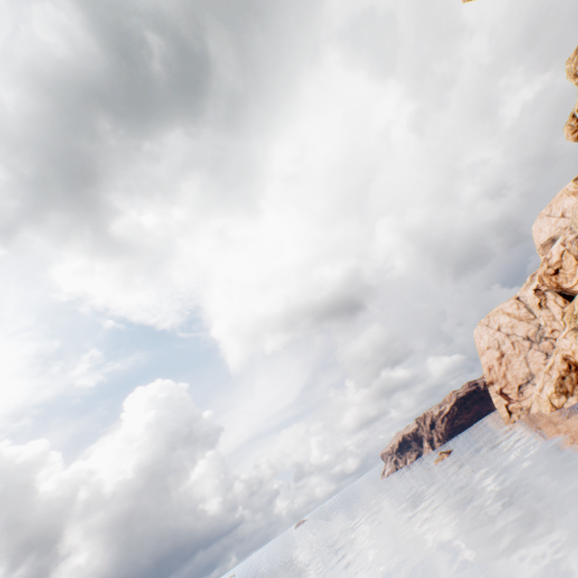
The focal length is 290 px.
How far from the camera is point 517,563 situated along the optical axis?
2561cm

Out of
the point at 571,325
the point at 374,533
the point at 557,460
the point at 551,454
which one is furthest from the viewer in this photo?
the point at 374,533

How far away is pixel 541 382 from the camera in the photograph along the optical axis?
6869 cm

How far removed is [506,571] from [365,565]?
35259 millimetres

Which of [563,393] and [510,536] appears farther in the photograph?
[563,393]

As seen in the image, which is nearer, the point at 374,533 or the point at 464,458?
the point at 374,533

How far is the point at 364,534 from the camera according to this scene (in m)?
73.6

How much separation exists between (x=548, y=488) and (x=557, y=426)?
1025 inches

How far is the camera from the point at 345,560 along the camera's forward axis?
6250cm

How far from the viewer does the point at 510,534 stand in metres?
30.5

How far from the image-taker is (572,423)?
1953 inches

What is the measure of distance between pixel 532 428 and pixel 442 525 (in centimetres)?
3441

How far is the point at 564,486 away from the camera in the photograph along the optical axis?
32188 mm

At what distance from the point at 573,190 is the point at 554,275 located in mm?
29817

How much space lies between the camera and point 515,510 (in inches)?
1356

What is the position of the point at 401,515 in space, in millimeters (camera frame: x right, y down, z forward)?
(26019, 52351, 66875)

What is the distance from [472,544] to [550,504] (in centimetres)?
979

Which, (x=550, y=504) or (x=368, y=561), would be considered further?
(x=368, y=561)

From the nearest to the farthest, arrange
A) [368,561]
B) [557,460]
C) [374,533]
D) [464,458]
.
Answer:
[557,460] < [368,561] < [374,533] < [464,458]

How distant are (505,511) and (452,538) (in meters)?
7.91

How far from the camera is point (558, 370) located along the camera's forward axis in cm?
6391

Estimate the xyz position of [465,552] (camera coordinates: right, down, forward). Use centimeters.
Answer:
(2020, 3012, 3306)

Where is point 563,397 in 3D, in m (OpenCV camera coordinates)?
(59.01, 23.43, 62.22)
